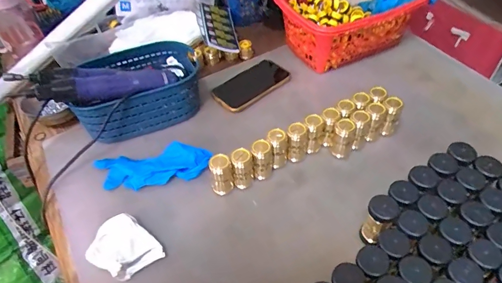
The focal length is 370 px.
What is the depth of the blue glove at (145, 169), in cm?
58.9
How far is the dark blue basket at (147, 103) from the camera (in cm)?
66.2
